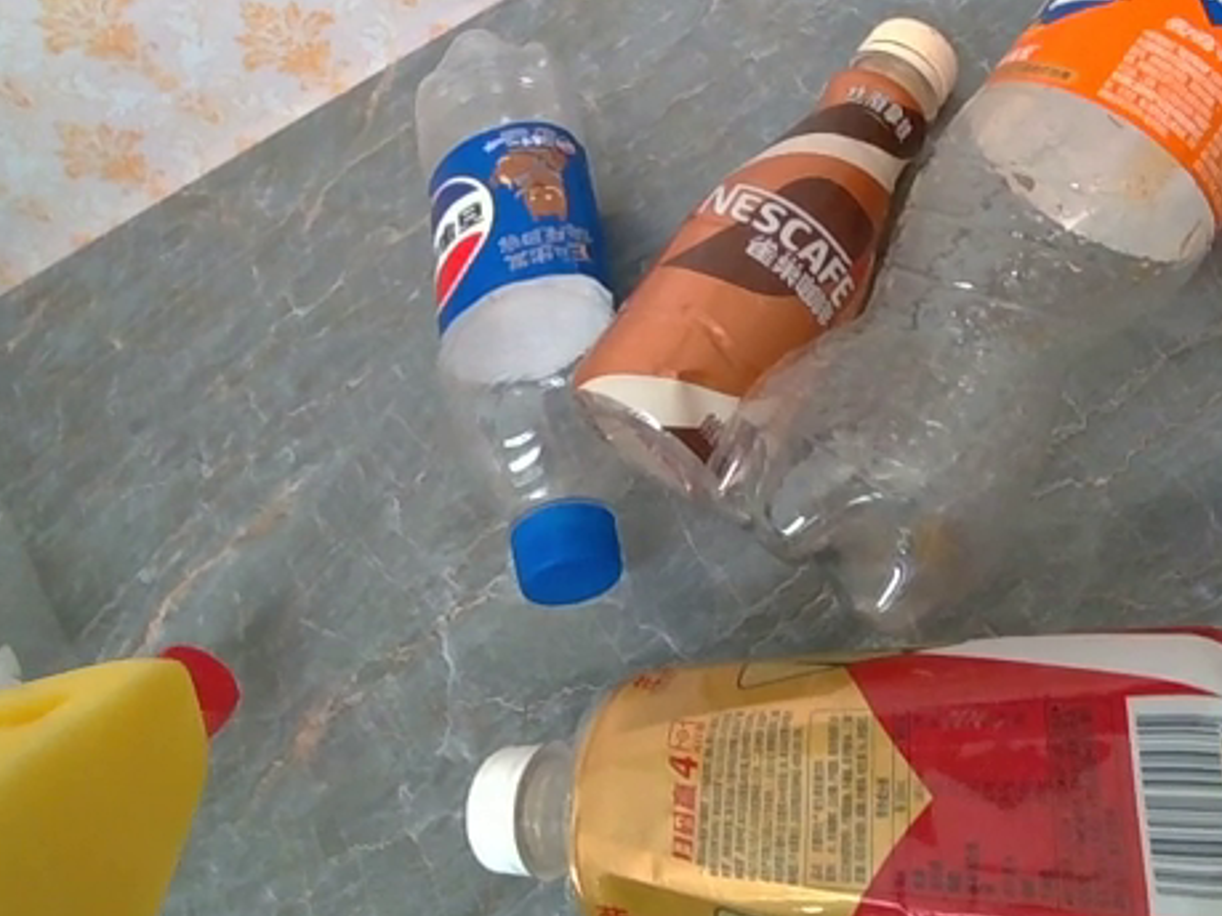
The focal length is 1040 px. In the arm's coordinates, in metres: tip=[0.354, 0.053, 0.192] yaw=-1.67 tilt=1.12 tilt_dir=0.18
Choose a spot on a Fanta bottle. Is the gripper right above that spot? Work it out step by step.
Fanta bottle: at (1103, 118)
Where the gripper would land: (1043, 851)
Gap right in the picture ≈ 0.040 m
Gap up in the picture ≈ 0.148 m
Picture right, in the arm's axes = (cos(yaw), sin(yaw)) = (cos(-1.67), sin(-1.67)) = (-0.099, -0.995)
Picture up, in the arm's axes = (-sin(yaw), cos(yaw)) = (0.995, -0.099)
Move = gap right × picture right + gap up × picture up = 0.040 × (-0.099, -0.995) + 0.148 × (0.995, -0.099) = (0.143, -0.054) m
Goal = tip + move = (0.354, 0.053) + (0.143, -0.054) = (0.497, -0.001) m
Distance to move = √(0.143² + (-0.054)²) = 0.153 m
Lined up (within 0.02 m)? 0.153 ≥ 0.02, so no
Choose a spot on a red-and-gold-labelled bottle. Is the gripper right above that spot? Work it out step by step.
Red-and-gold-labelled bottle: at (917, 781)
Where the gripper would land: (1043, 851)
Gap right in the picture ≈ -0.021 m
Gap up in the picture ≈ 0.013 m
Picture right, in the arm's axes = (cos(yaw), sin(yaw)) = (cos(-1.67), sin(-1.67)) = (-0.099, -0.995)
Picture up, in the arm's axes = (-sin(yaw), cos(yaw)) = (0.995, -0.099)
Move = gap right × picture right + gap up × picture up = -0.021 × (-0.099, -0.995) + 0.013 × (0.995, -0.099) = (0.015, 0.020) m
Goal = tip + move = (0.354, 0.053) + (0.015, 0.020) = (0.369, 0.073) m
Distance to move = √(0.015² + 0.020²) = 0.025 m
Lined up (within 0.02 m)? 0.025 ≥ 0.02, so no
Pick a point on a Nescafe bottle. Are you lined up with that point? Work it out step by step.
Nescafe bottle: at (744, 278)
Where the gripper would land: (1043, 851)
Gap right in the picture ≈ -0.057 m
Gap up in the picture ≈ 0.143 m
Picture right, in the arm's axes = (cos(yaw), sin(yaw)) = (cos(-1.67), sin(-1.67)) = (-0.099, -0.995)
Picture up, in the arm's axes = (-sin(yaw), cos(yaw)) = (0.995, -0.099)
Move = gap right × picture right + gap up × picture up = -0.057 × (-0.099, -0.995) + 0.143 × (0.995, -0.099) = (0.148, 0.043) m
Goal = tip + move = (0.354, 0.053) + (0.148, 0.043) = (0.502, 0.096) m
Distance to move = √(0.148² + 0.043²) = 0.154 m
Lined up (within 0.02 m)? 0.154 ≥ 0.02, so no
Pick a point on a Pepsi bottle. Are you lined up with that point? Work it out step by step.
Pepsi bottle: at (512, 259)
Where the gripper would land: (1043, 851)
Gap right in the picture ≈ -0.142 m
Gap up in the picture ≈ 0.182 m
Picture right, in the arm's axes = (cos(yaw), sin(yaw)) = (cos(-1.67), sin(-1.67)) = (-0.099, -0.995)
Picture up, in the arm's axes = (-sin(yaw), cos(yaw)) = (0.995, -0.099)
Move = gap right × picture right + gap up × picture up = -0.142 × (-0.099, -0.995) + 0.182 × (0.995, -0.099) = (0.195, 0.123) m
Goal = tip + move = (0.354, 0.053) + (0.195, 0.123) = (0.549, 0.176) m
Distance to move = √(0.195² + 0.123²) = 0.231 m
Lined up (within 0.02 m)? 0.231 ≥ 0.02, so no
